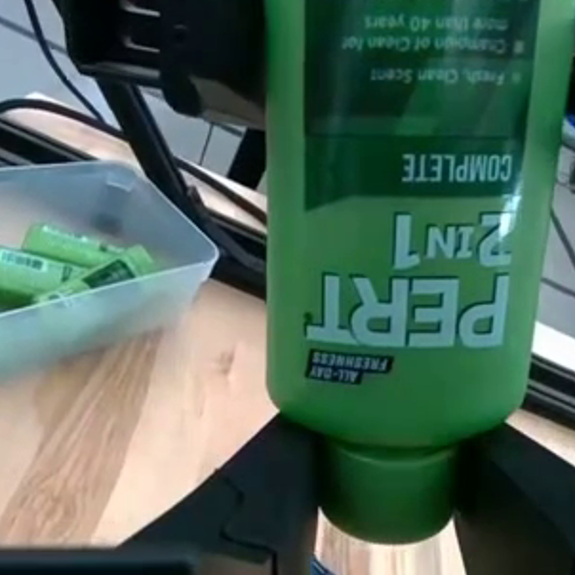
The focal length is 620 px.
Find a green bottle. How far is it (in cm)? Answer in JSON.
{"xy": [421, 58], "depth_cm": 6.4}
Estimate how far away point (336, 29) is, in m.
0.066
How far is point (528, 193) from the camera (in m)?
0.072
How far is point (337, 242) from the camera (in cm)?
7.2
